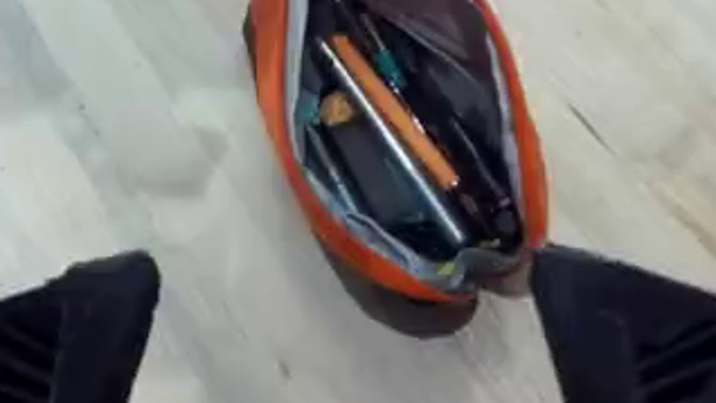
The real-world distance between the orange pen at column 386, row 111 and the spot at pixel column 50, row 187 is approximately 19.9cm.
From the look of it, the orange pen at column 386, row 111 is 42.4cm from the camera.
The depth of the silvery pen at column 390, row 178 is 41.6cm.
The range from the camera to the spot at pixel column 255, row 233 is 44.6cm.
In the real scene, the spot at pixel column 12, row 199 and the silvery pen at column 390, row 178 are separated by 22.0cm, point to point.
The spot at pixel column 595, row 327 is at a depth of 15.2cm.
In camera coordinates, the spot at pixel column 12, row 199 has a depth of 46.6cm.
